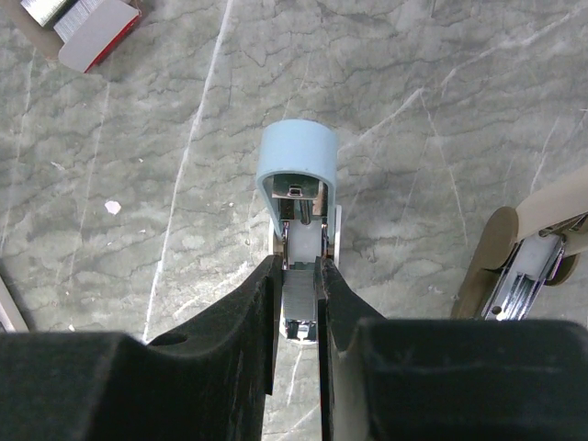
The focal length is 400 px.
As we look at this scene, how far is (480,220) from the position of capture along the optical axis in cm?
16.7

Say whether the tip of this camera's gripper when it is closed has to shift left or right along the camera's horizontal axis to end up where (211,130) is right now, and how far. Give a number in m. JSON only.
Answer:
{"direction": "left", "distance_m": 0.037}

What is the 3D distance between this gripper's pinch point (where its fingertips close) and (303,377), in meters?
0.075

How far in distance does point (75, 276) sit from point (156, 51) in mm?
112

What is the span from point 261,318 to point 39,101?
0.151 metres

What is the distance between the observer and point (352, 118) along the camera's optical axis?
0.537ft

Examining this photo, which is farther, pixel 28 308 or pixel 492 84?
pixel 28 308

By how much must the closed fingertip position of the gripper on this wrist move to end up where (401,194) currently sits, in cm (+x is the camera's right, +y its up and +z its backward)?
(4.4, 2.9, -1.9)

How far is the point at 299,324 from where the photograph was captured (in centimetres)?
16.1

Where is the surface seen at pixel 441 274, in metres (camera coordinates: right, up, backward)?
(0.066, -0.024, -0.174)

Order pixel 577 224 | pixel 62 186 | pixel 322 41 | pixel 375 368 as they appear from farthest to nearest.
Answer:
1. pixel 62 186
2. pixel 322 41
3. pixel 577 224
4. pixel 375 368

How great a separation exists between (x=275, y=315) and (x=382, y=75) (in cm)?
10.3

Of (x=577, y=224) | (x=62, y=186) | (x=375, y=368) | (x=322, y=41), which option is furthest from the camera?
(x=62, y=186)

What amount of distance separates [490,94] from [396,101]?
0.037 metres

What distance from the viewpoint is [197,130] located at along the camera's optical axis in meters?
0.173

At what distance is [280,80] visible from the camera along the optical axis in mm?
164

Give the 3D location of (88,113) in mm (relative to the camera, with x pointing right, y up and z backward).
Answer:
(-89, 47, -177)

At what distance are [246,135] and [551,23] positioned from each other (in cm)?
12.8

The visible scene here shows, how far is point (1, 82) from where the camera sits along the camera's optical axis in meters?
0.178

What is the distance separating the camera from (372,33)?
155 mm

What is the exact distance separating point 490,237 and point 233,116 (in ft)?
0.388

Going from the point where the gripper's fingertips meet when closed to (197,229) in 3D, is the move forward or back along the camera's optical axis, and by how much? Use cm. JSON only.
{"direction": "forward", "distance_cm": 3.4}

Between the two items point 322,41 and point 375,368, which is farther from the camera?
point 322,41

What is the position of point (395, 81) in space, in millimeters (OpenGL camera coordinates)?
(41, 56, -158)

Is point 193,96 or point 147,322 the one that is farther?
point 147,322

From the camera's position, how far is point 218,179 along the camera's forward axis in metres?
0.177

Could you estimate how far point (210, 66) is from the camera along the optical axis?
0.166 m
